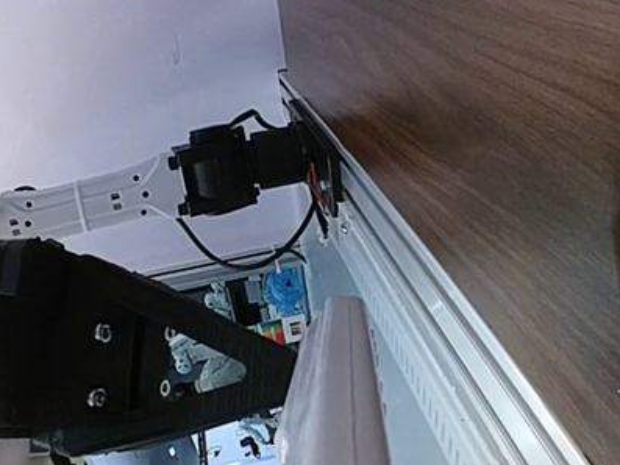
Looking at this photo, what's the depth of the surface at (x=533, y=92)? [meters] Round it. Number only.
0.16

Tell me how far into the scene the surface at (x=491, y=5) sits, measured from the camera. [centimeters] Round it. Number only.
17

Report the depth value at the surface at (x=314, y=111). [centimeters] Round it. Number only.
54

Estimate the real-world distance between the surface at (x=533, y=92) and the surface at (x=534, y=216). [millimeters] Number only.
44

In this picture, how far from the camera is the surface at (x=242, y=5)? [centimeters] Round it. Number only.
65

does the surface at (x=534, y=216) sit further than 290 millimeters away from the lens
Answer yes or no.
no

